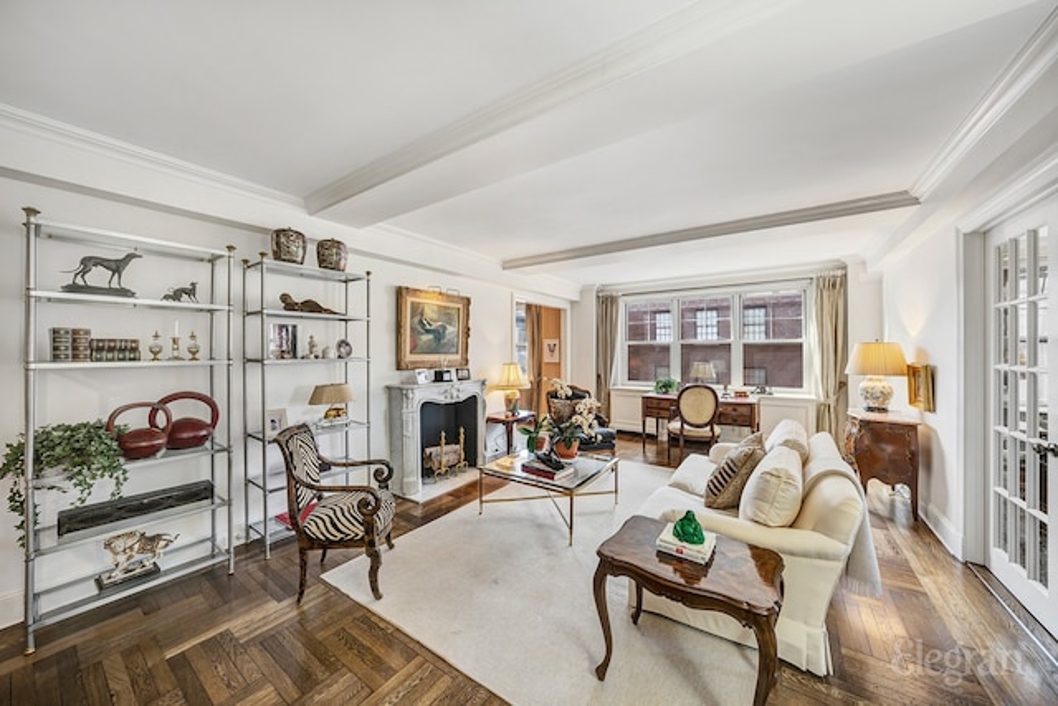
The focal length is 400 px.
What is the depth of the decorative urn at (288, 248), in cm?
287.1
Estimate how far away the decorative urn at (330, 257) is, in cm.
311.7
